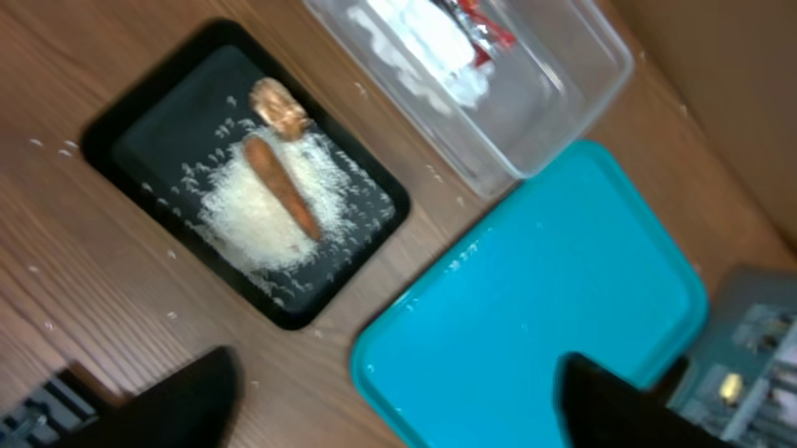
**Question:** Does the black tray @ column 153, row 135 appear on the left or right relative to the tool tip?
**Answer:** Left

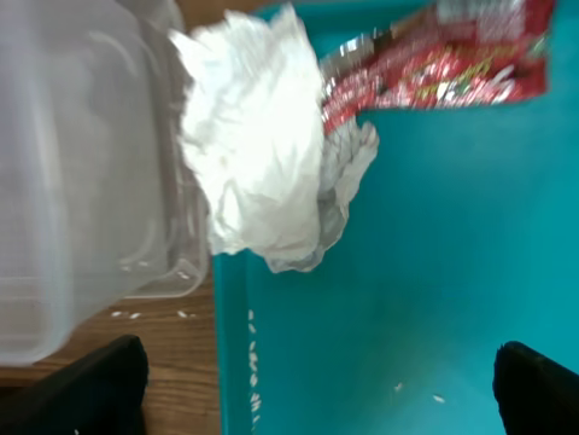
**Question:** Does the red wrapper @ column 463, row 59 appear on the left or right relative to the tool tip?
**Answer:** Right

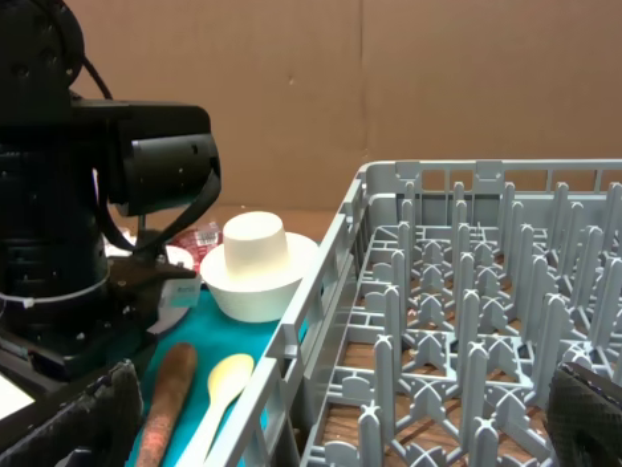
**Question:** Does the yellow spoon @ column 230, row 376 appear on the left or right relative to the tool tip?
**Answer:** Left

